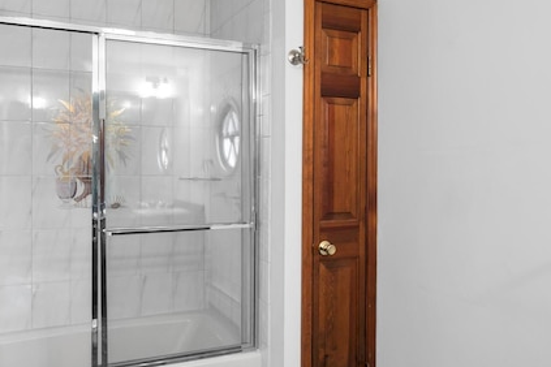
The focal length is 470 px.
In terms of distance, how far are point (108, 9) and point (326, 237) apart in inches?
74.2

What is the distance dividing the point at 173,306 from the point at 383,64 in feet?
5.18

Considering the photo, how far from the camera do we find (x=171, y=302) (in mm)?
2403

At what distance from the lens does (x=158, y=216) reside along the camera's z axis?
82.9 inches

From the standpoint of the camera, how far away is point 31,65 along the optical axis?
2227 mm

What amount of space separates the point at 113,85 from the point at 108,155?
1.00 feet

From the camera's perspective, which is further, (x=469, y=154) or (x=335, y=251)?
(x=335, y=251)

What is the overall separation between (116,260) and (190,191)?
1.51ft

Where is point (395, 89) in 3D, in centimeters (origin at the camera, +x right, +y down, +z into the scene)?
(54, -42, 221)

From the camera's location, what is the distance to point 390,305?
224cm

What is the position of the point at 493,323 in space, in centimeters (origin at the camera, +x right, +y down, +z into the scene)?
(78, 50, 175)

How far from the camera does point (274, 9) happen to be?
221 cm

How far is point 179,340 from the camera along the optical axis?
2.25 metres

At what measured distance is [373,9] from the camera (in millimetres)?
2314

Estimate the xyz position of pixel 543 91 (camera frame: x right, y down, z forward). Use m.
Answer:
(0.85, -0.29, 1.60)

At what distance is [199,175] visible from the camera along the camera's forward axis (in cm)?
222

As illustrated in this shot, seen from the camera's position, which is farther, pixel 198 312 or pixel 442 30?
pixel 198 312

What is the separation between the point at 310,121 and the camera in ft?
7.02

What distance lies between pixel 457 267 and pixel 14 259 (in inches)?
84.7

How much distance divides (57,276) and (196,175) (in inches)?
41.0
